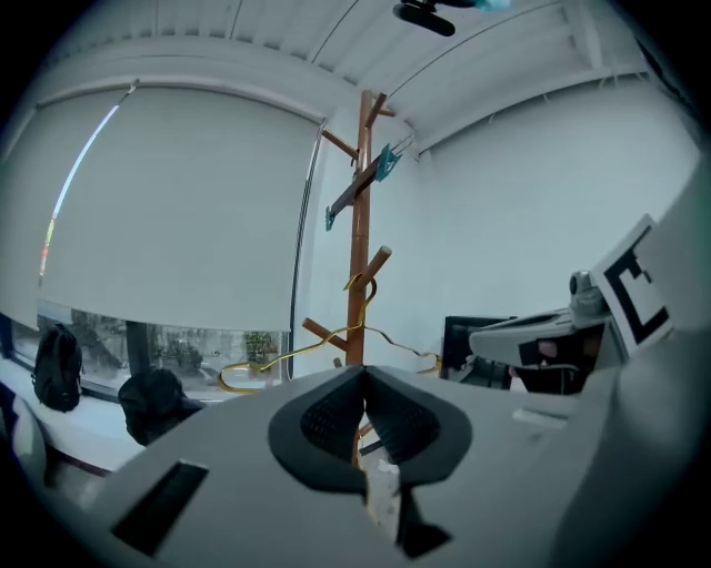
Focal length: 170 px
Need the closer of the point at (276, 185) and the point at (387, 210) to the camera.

point at (276, 185)

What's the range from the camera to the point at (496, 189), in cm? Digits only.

99.7

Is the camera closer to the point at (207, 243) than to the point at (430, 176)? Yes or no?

Yes

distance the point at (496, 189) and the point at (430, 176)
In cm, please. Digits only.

65.4

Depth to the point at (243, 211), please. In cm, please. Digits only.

80.9

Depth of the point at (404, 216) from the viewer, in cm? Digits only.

128.8

